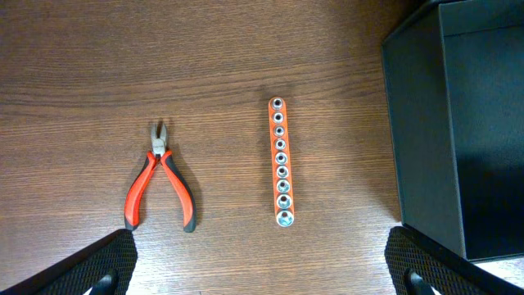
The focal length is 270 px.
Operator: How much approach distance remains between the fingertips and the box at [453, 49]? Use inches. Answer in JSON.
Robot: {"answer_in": 7.7}
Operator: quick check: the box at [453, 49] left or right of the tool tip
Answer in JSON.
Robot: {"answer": "right"}
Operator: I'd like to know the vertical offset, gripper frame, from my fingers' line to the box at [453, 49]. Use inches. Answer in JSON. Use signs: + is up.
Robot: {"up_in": 1.8}
